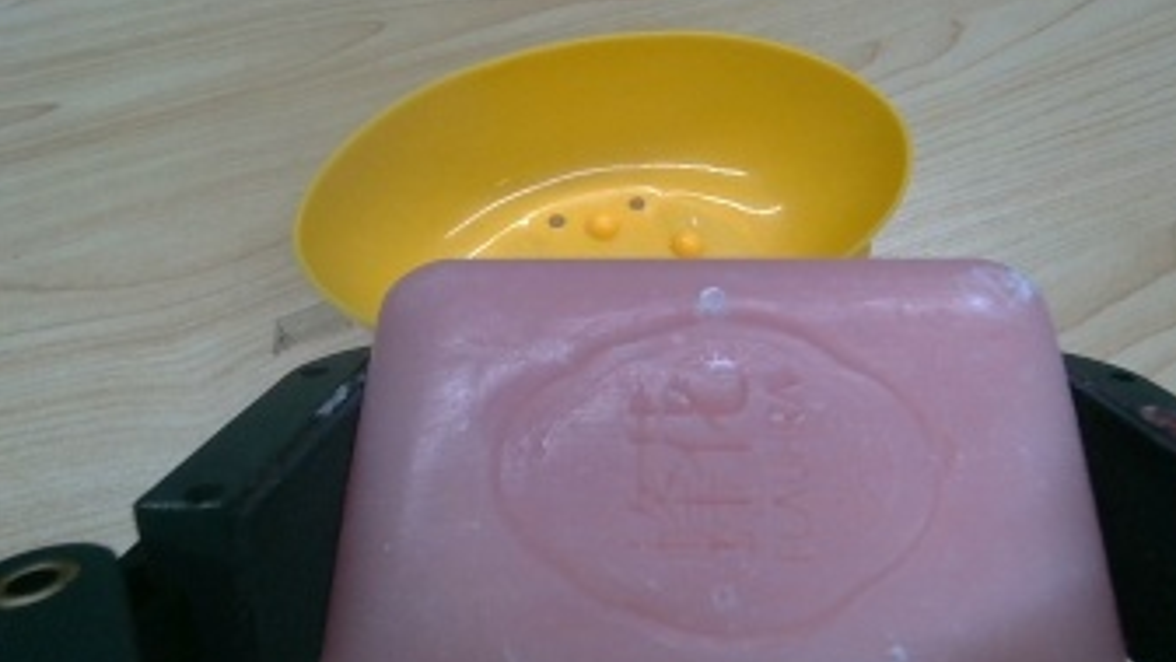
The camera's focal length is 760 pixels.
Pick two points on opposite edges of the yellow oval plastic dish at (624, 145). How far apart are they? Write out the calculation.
Physical size ~ 12.5 cm
Edge pixels: (304, 203), (897, 122)
Apparent size = sqrt((897 - 304)**2 + (203 - 122)**2) = 599 px
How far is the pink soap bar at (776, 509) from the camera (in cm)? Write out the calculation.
Physical size ~ 7.4 cm
Edge pixels: (348, 509), (1090, 509)
Apparent size = 1090 - 348 = 742 px
Depth = focal length * physical size / apparent size = 760 * 7.4 / 742 = 7.6 cm
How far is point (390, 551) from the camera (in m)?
0.072
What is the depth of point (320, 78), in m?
0.233
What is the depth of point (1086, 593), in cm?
7.2
